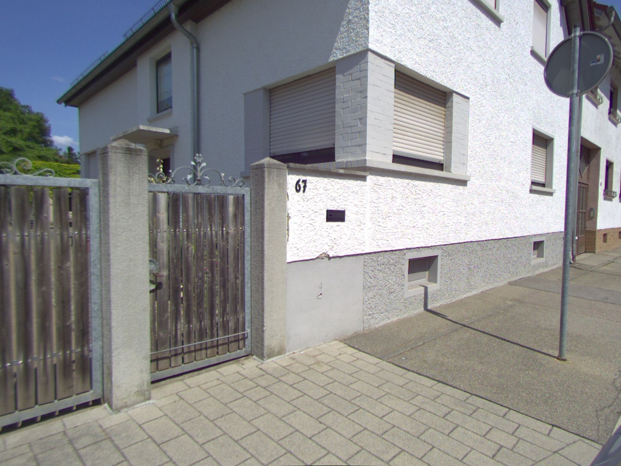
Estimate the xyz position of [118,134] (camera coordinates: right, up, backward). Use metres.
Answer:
(-3.95, 1.95, -8.14)

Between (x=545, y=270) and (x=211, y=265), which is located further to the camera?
(x=545, y=270)

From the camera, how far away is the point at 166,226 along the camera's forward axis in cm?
319

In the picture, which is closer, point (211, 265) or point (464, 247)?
point (211, 265)

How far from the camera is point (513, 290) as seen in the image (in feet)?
22.7

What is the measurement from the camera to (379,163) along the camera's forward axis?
178 inches

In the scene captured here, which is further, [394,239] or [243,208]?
[394,239]

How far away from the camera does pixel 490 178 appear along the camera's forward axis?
6.78 meters

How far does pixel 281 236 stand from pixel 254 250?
0.29m

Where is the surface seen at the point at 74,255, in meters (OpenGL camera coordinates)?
(-1.63, -0.15, -2.76)

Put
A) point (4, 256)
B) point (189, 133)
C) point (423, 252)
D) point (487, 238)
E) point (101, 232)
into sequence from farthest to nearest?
point (189, 133)
point (487, 238)
point (423, 252)
point (101, 232)
point (4, 256)

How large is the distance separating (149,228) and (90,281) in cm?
52

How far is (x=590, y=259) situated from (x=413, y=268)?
351 inches

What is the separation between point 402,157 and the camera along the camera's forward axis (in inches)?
206

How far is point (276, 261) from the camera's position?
3599 mm

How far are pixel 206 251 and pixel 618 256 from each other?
1445 cm

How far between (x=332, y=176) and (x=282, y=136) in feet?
6.68

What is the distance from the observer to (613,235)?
14932 mm

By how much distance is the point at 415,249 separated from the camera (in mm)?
5213

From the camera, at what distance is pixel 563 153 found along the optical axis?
9.71m

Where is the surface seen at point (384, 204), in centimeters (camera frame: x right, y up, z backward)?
(92, 33, -473)

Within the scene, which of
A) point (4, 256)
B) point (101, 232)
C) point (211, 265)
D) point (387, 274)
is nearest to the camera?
point (4, 256)

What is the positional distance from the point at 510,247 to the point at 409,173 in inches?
153
